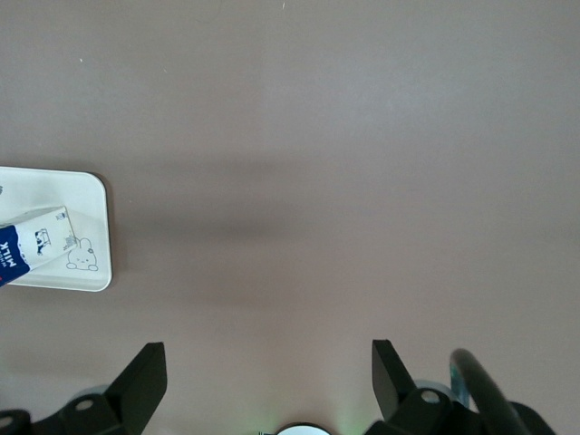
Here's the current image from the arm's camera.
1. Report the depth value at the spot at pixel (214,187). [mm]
~587 mm
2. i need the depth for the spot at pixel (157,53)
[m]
~0.538 m
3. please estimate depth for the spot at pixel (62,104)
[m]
~0.567 m
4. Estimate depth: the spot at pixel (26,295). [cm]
~66.4 cm
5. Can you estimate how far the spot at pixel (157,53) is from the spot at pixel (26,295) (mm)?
~518 mm
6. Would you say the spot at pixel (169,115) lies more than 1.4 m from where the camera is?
no
